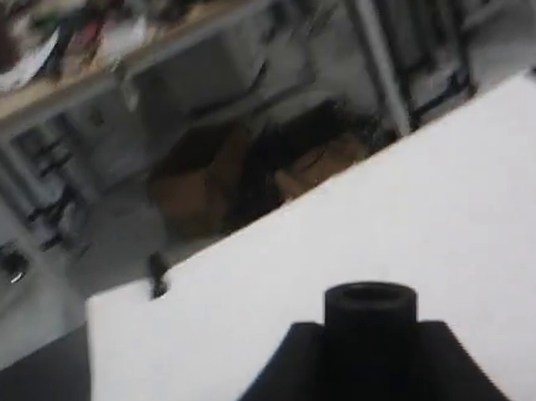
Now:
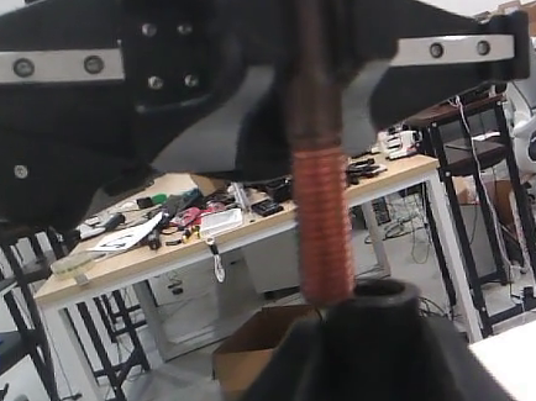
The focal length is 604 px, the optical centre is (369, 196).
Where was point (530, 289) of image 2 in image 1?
[456, 74]
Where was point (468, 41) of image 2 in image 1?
out of view
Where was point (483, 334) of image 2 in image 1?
[410, 129]
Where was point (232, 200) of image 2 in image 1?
[131, 12]
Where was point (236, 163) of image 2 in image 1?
moved
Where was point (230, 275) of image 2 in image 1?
[148, 97]
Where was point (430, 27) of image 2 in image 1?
moved
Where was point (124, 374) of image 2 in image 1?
[59, 213]
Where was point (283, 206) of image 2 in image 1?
[185, 18]
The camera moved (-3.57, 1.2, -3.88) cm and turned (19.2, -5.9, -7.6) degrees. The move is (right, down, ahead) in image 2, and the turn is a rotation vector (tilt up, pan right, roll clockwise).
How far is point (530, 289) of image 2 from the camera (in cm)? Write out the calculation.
In image 1: (456, 74)
Lens distortion: small
With the camera's turn undone = (456, 74) rotated by (-19.2, 5.9, 7.6) degrees = (522, 295)
Shift in x = 522 − 530 = -8 px, too small to triangulate
Estimated depth ≈ 241.1 cm
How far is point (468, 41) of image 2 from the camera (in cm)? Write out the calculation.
In image 1: out of view, so can't triangulate
Estimated depth ≈ 17.1 cm
